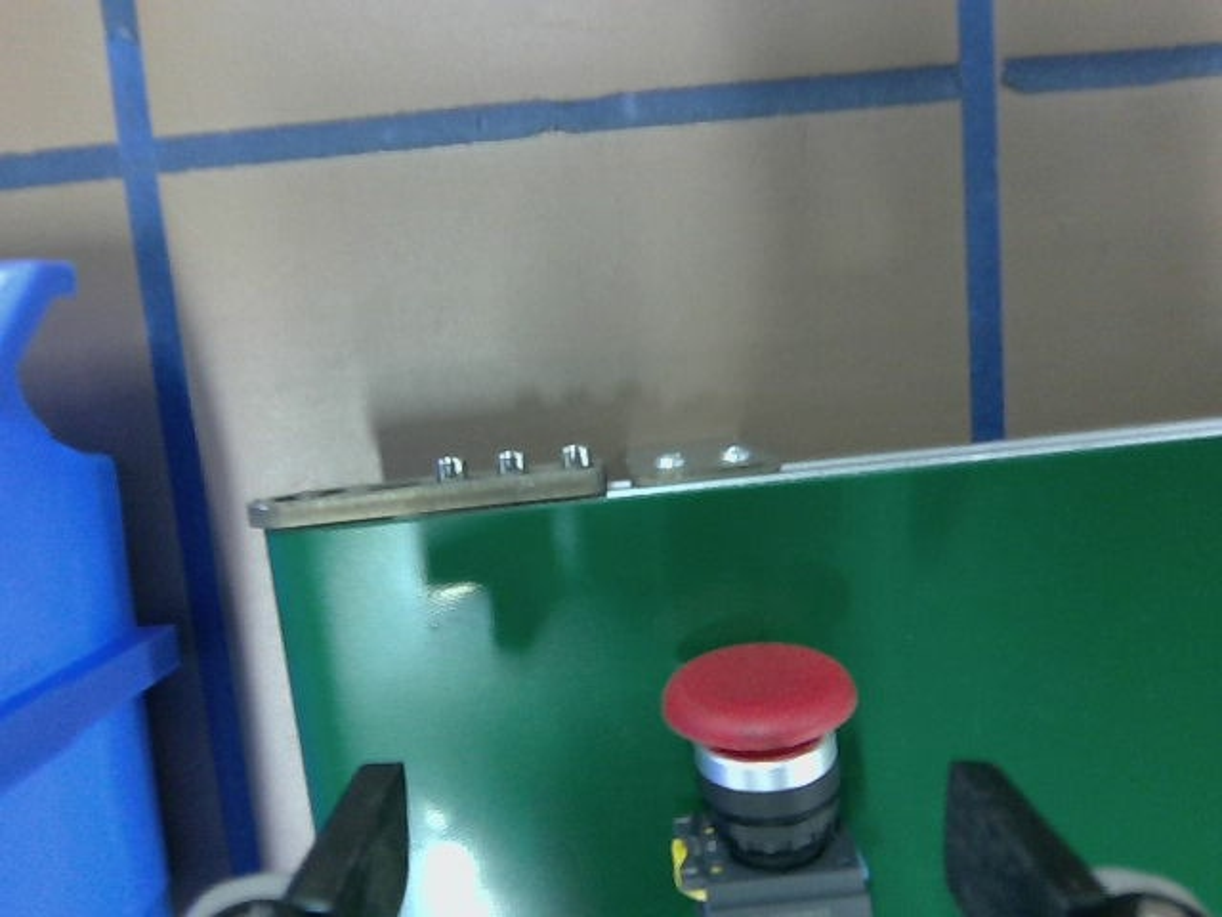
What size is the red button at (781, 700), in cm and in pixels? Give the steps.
Physical size ≈ 4.3 cm
Edge pixels: (663, 700), (856, 700)
Size in the image = 856 − 663 = 193 px
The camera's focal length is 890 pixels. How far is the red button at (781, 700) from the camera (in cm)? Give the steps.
Depth = focal length × physical size ÷ size in the image = 890 × 4.3 ÷ 193 = 19.8 cm
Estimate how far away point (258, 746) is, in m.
0.28
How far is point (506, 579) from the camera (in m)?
0.20
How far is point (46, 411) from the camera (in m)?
0.26
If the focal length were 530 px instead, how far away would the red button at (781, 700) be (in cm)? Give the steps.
Depth = focal length × physical size ÷ size in the image = 530 × 4.3 ÷ 193 = 11.8 cm
